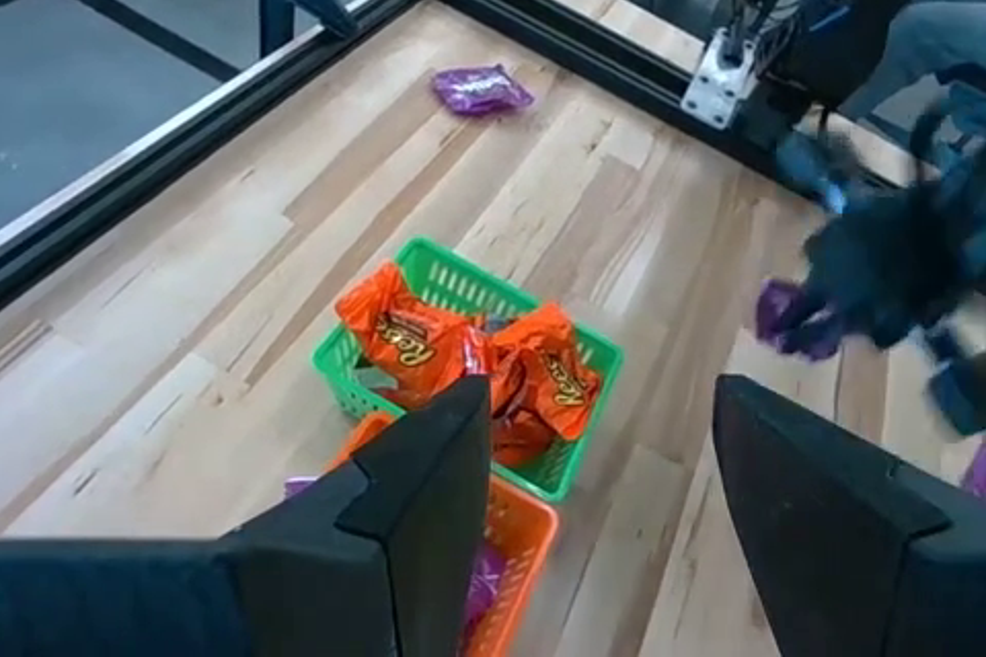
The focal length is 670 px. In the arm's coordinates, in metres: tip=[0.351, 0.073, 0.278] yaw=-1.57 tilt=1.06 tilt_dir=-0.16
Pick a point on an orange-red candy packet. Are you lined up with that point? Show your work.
Orange-red candy packet: at (420, 339)
Where the gripper would land, going straight down: below the image
Gap right in the image ≈ -0.025 m
Gap up in the image ≈ 0.161 m
Image right, in the arm's axes = (cos(yaw), sin(yaw)) = (cos(-1.57), sin(-1.57)) = (0.001, -1.000)
Image up, in the arm's axes = (-sin(yaw), cos(yaw)) = (1.000, 0.001)
Move = gap right · image right + gap up · image up = -0.025 · (0.001, -1.000) + 0.161 · (1.000, 0.001) = (0.161, 0.025) m
New position = tip + move = (0.351, 0.073) + (0.161, 0.025) = (0.512, 0.098) m
Distance to move = √(0.161² + 0.025²) = 0.163 m
Lined up (within 0.02 m)? 0.163 ≥ 0.02, so no
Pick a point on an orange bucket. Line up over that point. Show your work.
Orange bucket: at (520, 524)
Where the gripper would land, going straight down: below the image
Gap right in the image ≈ 0.042 m
Gap up in the image ≈ 0.072 m
Image right, in the arm's axes = (cos(yaw), sin(yaw)) = (cos(-1.57), sin(-1.57)) = (0.001, -1.000)
Image up, in the arm's axes = (-sin(yaw), cos(yaw)) = (1.000, 0.001)
Move = gap right · image right + gap up · image up = 0.042 · (0.001, -1.000) + 0.072 · (1.000, 0.001) = (0.072, -0.042) m
New position = tip + move = (0.351, 0.073) + (0.072, -0.042) = (0.423, 0.031) m
Distance to move = √(0.072² + (-0.042)²) = 0.083 m
Lined up before moving (within 0.02 m)? 0.083 ≥ 0.02, so no
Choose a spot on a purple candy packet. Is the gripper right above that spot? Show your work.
Purple candy packet: at (826, 348)
Where the gripper would land, going straight down: below the image
Gap right in the image ≈ 0.217 m
Gap up in the image ≈ 0.178 m
Image right, in the arm's axes = (cos(yaw), sin(yaw)) = (cos(-1.57), sin(-1.57)) = (0.001, -1.000)
Image up, in the arm's axes = (-sin(yaw), cos(yaw)) = (1.000, 0.001)
Move = gap right · image right + gap up · image up = 0.217 · (0.001, -1.000) + 0.178 · (1.000, 0.001) = (0.178, -0.217) m
New position = tip + move = (0.351, 0.073) + (0.178, -0.217) = (0.529, -0.144) m
Distance to move = √(0.178² + (-0.217)²) = 0.281 m
Lined up (within 0.02 m)? 0.281 ≥ 0.02, so no
